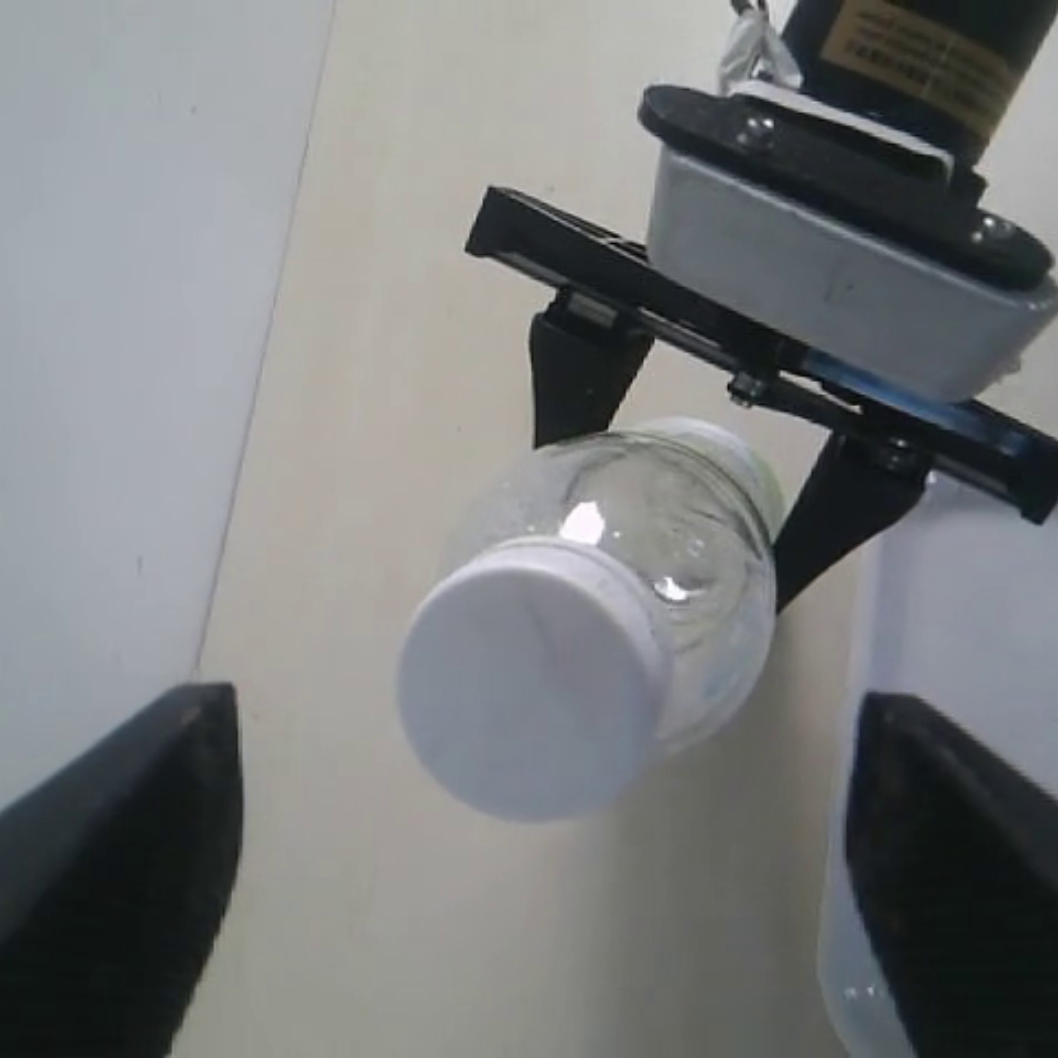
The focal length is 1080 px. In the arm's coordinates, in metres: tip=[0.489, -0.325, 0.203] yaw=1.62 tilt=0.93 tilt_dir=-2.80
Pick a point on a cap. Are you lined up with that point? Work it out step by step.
Cap: at (530, 691)
Where the gripper would land if lowered vertically: (848, 977)
Error right in the image: about -0.012 m
Error up in the image: about 0.017 m
Image right, in the arm's axes = (cos(yaw), sin(yaw)) = (cos(1.62), sin(1.62)) = (-0.049, 0.999)
Image up, in the arm's axes = (-sin(yaw), cos(yaw)) = (-0.999, -0.049)
Move = error right * image right + error up * image up = -0.012 * (-0.049, 0.999) + 0.017 * (-0.999, -0.049) = (-0.016, -0.013) m
Target = tip + move = (0.489, -0.325) + (-0.016, -0.013) = (0.473, -0.338) m
Length of the move = sqrt((-0.016)^2 + (-0.013)^2) = 0.021 m
Lined up (within 0.02 m)? 0.021 >= 0.02, so no
